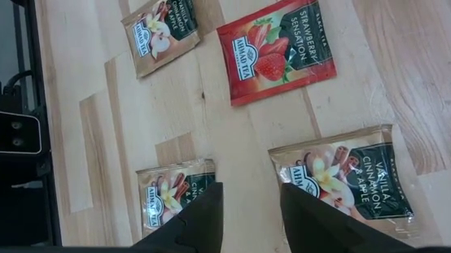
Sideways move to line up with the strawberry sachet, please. 2.2 cm to the right
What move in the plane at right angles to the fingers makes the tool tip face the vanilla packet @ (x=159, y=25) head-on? 7.1 cm to the left / 7.4 cm up
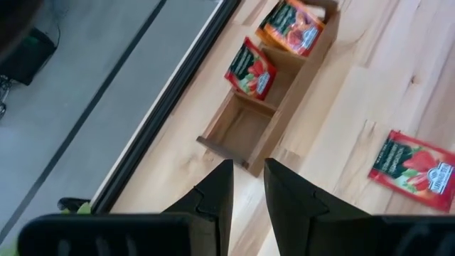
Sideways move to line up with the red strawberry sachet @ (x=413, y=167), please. 19.2 cm to the right
